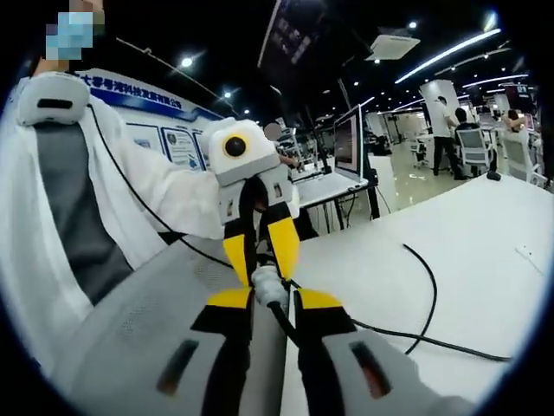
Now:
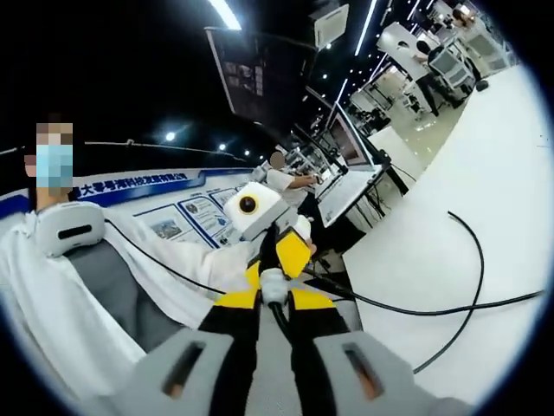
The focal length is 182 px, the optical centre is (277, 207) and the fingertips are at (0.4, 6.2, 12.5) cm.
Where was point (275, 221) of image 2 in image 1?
[259, 174]
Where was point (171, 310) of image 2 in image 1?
[110, 223]
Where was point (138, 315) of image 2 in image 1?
[75, 214]
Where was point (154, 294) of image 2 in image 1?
[100, 198]
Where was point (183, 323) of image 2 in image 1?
[116, 242]
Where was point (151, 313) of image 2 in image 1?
[89, 217]
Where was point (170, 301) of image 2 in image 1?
[112, 211]
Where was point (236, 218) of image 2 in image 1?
[216, 158]
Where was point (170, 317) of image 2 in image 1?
[105, 229]
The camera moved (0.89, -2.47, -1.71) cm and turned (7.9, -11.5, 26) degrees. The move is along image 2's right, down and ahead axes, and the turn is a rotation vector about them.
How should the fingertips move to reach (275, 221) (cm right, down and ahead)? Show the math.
In image 1: (259, 174)
Lens distortion: small
With the camera's turn undone = (259, 174) rotated by (-7.9, 11.5, -26) degrees = (288, 202)
Shift in y = 202 − 221 = -19 px
Pixels from centre = 202 − 207 = -5 px
Depth = (focal length × move down − pixels from centre × move ahead) ÷ shift = (182 × (-2.47) − (-5) × (-1.71)) ÷ (-19) = (-449.54 − 8.55) ÷ (-19) = -458.09 ÷ (-19) = 24.1 cm
Right of the camera = (x − centre x) × depth ÷ focal length = (275 − 277) × 24.1 ÷ 182 = -0.3 cm
Down from the camera = (y − centre y) × depth ÷ focal length = (221 − 207) × 24.1 ÷ 182 = 1.9 cm
Offset = (right, down, depth) − fingertips = (-0.3, 1.9, 24.1) − (0.4, 6.2, 12.5) = (-0.7, -4.3, 11.6) cm
Between the fingers? no
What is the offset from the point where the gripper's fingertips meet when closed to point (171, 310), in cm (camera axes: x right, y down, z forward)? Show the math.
In image 1: (110, 223)
Lens distortion: too large to triangulate
Depth by eye ≈ 22.1 cm
Right of the camera ≈ -16.9 cm
Down from the camera ≈ 16.6 cm
Offset = (right, down, depth) − fingertips = (-16.9, 16.6, 22.1) − (0.4, 6.2, 12.5) = (-17.3, 10.4, 9.6) cm
Between the fingers? no
